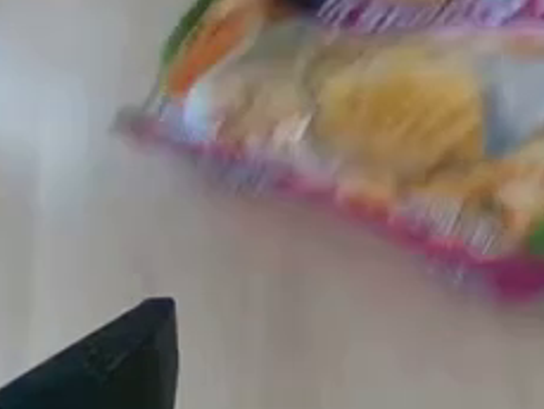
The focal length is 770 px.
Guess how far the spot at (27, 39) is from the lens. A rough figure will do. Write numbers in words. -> thirty-two centimetres
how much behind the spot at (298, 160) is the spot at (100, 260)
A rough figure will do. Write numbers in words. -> six centimetres
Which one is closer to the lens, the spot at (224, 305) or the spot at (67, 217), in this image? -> the spot at (224, 305)
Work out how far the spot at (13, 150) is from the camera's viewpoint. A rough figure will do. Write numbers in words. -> twenty-nine centimetres
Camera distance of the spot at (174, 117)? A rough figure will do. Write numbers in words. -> twenty-two centimetres
